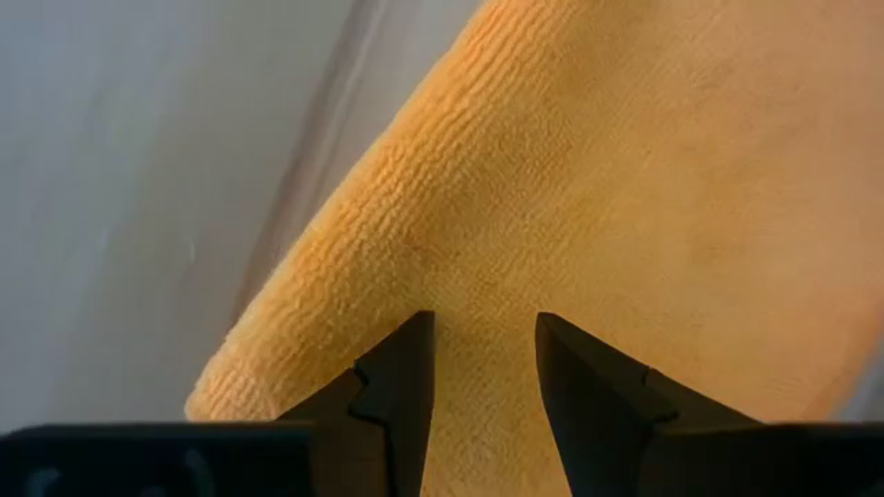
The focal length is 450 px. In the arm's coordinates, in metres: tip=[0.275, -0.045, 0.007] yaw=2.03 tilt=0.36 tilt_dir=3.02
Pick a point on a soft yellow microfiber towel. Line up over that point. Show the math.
Soft yellow microfiber towel: at (618, 178)
Where the gripper would land: (484, 328)
Gap right in the picture: about 0.036 m
Gap up in the picture: about 0.038 m
Picture right, in the arm's axes = (cos(yaw), sin(yaw)) = (cos(2.03), sin(2.03)) = (-0.443, 0.896)
Picture up, in the arm's axes = (-sin(yaw), cos(yaw)) = (-0.896, -0.443)
Move = gap right * picture right + gap up * picture up = 0.036 * (-0.443, 0.896) + 0.038 * (-0.896, -0.443) = (-0.050, 0.015) m
New position = tip + move = (0.275, -0.045) + (-0.050, 0.015) = (0.225, -0.030) m
Distance to move = sqrt((-0.050)^2 + 0.015^2) = 0.052 m
Already lined up (within 0.02 m)? 0.052 >= 0.02, so no
